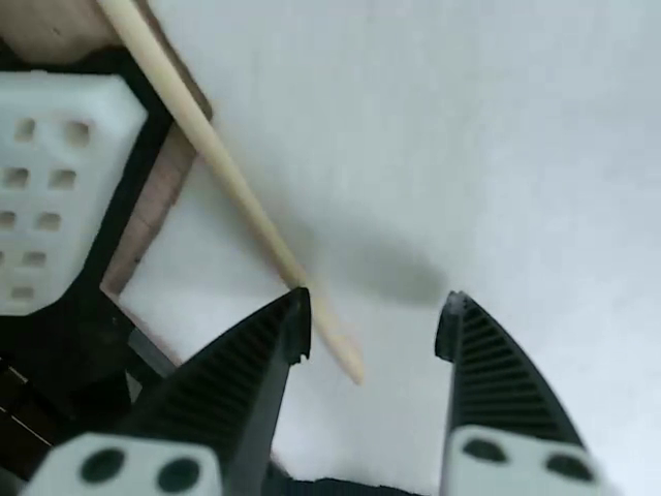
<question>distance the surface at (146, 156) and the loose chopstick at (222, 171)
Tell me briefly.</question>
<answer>The 3D distance between the surface at (146, 156) and the loose chopstick at (222, 171) comes to 20mm.</answer>
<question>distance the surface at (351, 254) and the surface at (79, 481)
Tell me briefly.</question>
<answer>The 3D distance between the surface at (351, 254) and the surface at (79, 481) comes to 84mm.</answer>
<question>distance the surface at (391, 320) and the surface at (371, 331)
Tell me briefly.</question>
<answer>The 3D distance between the surface at (391, 320) and the surface at (371, 331) comes to 8mm.</answer>
